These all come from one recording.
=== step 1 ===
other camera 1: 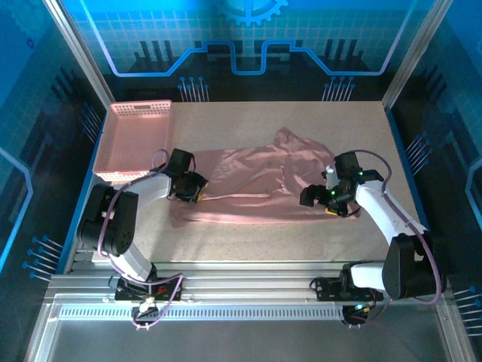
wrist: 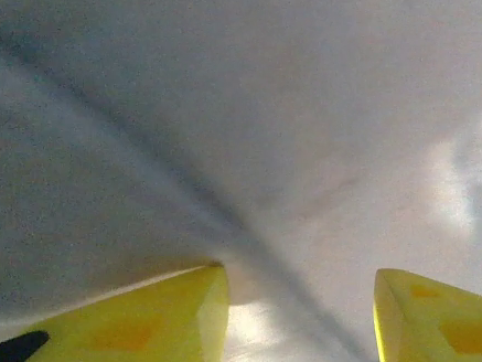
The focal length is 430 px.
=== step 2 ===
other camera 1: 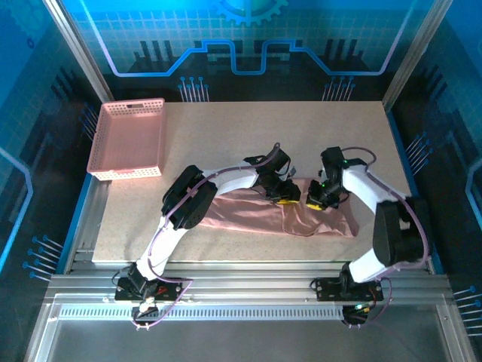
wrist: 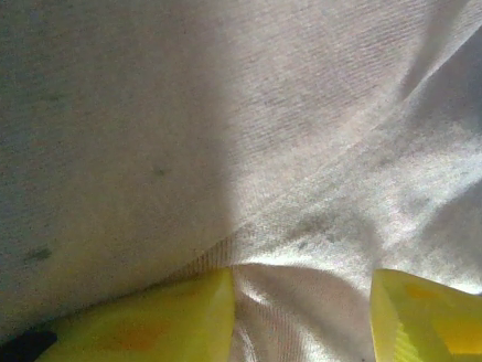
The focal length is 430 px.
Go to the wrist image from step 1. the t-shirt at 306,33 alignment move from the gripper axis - right: 0.1 centimeters, then up: 5.2 centimeters
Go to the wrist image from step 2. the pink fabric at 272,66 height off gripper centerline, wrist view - up: 4.6 centimeters
